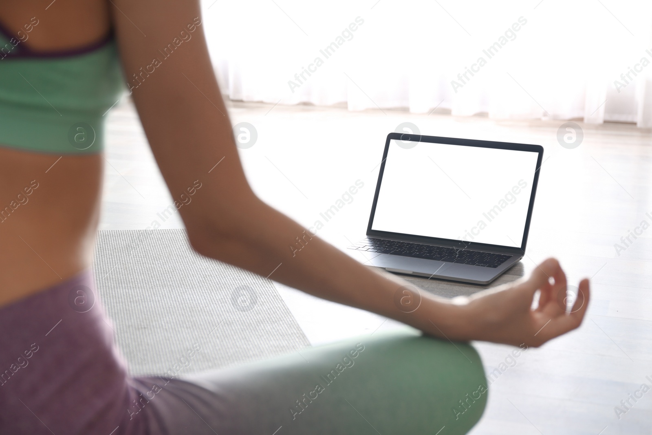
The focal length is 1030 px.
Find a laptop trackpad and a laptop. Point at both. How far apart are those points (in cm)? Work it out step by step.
Laptop trackpad: at (408, 264), depth ≈ 183.1 cm
Laptop: at (451, 207), depth ≈ 197.4 cm
Gap in the image plane ≈ 13.9 cm
Depth gap = 197.4 - 183.1 = 14.3 cm
Distance = sqrt(gap in the image plane^2 + depth gap^2) = sqrt(13.9^2 + 14.3^2) = 19.9 cm
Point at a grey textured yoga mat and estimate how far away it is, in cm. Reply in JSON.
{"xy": [187, 306], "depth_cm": 198.3}
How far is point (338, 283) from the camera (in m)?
1.199
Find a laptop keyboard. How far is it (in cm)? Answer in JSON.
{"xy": [431, 252], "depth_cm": 189.1}
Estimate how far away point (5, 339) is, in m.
1.131
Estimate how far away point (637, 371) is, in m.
1.723
